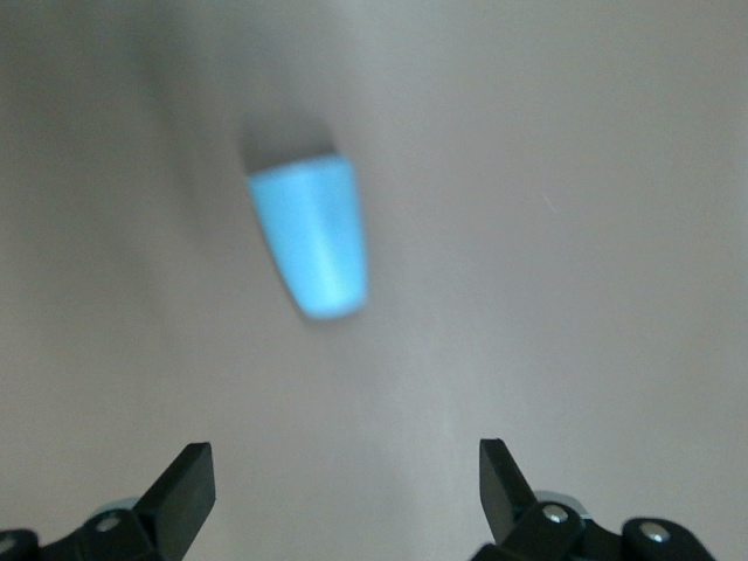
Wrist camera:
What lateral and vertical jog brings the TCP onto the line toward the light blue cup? Left: 33 millimetres, then up: 94 millimetres
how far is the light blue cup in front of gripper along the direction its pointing 148 millimetres
